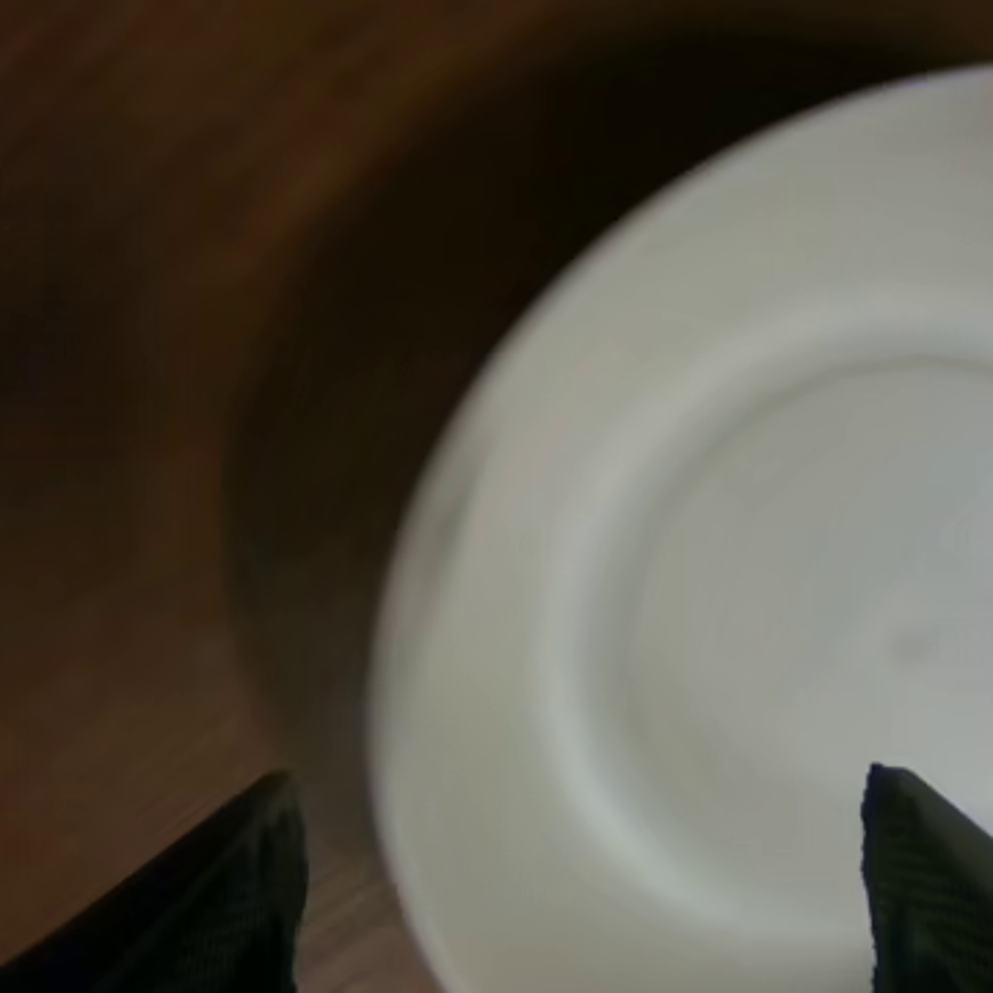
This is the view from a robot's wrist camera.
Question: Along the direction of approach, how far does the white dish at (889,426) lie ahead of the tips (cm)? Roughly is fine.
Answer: 9 centimeters or so.

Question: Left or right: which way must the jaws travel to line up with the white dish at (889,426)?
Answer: Right for the white dish at (889,426).

